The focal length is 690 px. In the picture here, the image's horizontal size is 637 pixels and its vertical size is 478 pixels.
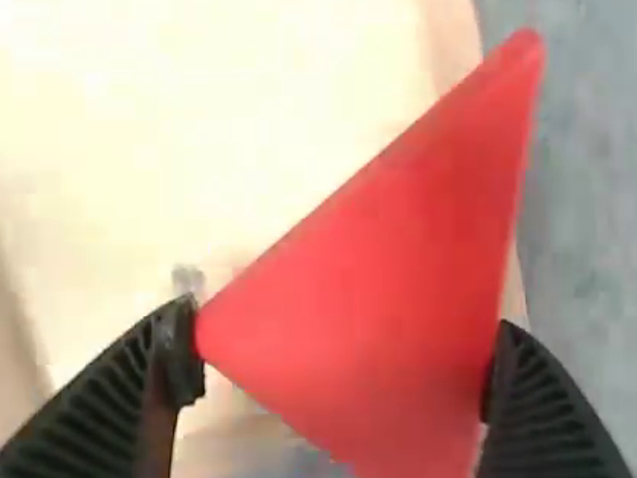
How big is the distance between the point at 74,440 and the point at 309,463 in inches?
4.18

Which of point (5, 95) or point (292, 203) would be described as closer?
point (5, 95)

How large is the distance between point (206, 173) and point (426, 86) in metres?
0.056

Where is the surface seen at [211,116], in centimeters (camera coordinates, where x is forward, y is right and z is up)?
(15.3, -2.4, 2.7)

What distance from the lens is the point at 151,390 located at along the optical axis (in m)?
0.103

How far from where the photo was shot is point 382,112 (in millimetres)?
165

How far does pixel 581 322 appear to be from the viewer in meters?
0.199

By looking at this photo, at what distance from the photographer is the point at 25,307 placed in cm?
15.3

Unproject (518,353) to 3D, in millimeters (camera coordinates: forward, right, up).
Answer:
(115, 32, -18)

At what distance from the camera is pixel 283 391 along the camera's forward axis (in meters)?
0.118

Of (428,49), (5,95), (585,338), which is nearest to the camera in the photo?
(5,95)

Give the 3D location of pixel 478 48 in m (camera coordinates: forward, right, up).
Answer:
(0.168, 0.038, 0.046)

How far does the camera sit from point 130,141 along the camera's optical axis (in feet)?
0.491

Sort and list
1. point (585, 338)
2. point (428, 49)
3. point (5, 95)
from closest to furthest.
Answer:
point (5, 95) < point (428, 49) < point (585, 338)

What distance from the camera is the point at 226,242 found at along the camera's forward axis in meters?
0.162

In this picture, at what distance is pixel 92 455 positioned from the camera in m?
0.089

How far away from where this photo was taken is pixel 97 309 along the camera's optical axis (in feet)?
0.518

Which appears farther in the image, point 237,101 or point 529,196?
point 529,196

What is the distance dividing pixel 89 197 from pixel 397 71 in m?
0.077

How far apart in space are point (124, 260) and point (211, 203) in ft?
0.078

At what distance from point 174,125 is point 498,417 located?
0.300 ft

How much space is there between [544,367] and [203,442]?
9.6 cm

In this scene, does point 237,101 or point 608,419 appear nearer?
point 237,101
